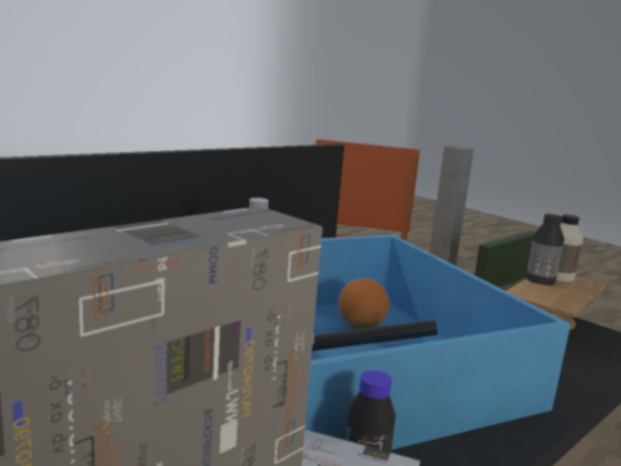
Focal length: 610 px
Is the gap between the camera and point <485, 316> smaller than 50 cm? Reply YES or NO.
NO
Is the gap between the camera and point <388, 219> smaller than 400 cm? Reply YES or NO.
YES
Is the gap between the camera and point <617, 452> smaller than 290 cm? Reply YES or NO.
YES
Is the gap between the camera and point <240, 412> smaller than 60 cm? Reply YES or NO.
YES
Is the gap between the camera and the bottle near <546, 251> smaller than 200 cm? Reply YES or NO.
YES
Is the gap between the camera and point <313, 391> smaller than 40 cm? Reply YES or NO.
NO
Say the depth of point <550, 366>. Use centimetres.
74.5 cm
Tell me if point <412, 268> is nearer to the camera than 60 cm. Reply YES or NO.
NO
